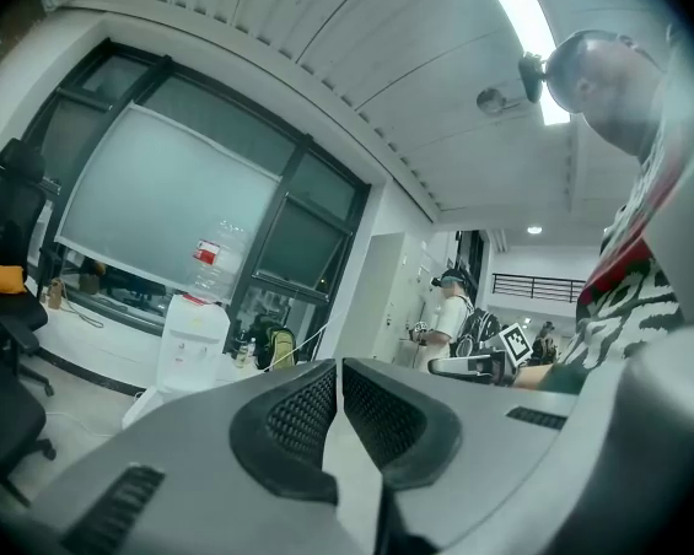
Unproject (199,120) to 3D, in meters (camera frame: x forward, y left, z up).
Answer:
(1.087, 1.330, 1.441)

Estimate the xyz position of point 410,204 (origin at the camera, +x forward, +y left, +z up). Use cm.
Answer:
(239.3, -88.3, 99.8)

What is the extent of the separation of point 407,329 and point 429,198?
196.7cm

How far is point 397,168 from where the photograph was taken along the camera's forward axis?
2.05 meters

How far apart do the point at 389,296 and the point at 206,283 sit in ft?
4.25

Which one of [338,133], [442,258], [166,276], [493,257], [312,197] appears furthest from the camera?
[493,257]

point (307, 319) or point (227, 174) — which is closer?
point (227, 174)

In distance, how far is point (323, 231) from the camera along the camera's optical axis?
199.7 cm

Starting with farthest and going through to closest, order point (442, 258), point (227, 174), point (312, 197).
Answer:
point (442, 258) → point (312, 197) → point (227, 174)

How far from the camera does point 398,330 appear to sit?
5.343ft

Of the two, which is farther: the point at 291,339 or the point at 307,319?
the point at 307,319

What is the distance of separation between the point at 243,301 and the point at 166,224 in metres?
0.95

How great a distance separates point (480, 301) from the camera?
5.92m

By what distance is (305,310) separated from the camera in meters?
2.08

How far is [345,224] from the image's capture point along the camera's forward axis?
6.655 ft

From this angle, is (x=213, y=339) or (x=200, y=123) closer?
(x=213, y=339)

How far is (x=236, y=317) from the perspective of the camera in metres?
1.44

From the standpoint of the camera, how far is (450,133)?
1442mm

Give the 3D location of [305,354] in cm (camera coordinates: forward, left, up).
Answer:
(197.9, 46.4, -87.0)

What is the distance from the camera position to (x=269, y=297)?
69.94 inches

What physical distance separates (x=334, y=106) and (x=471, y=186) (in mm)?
1862

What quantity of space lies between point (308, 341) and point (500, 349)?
2003 millimetres

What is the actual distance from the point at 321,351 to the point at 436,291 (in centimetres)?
143.9
